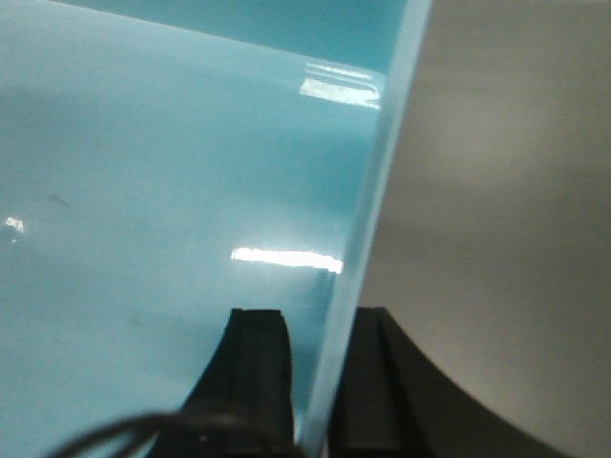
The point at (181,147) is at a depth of 0.20 metres.
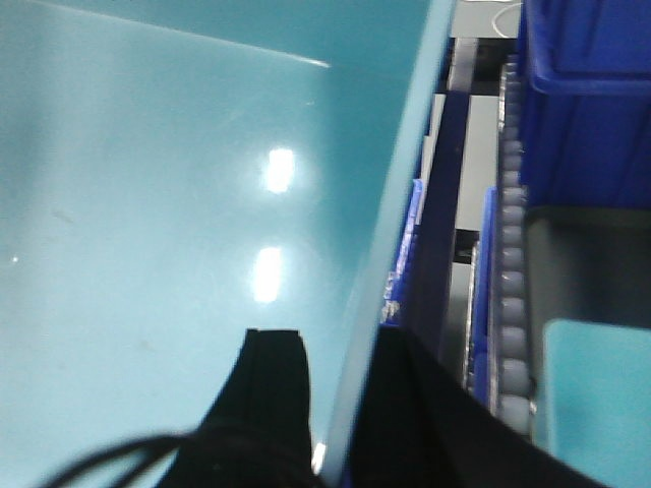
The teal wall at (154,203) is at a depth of 0.21 metres.
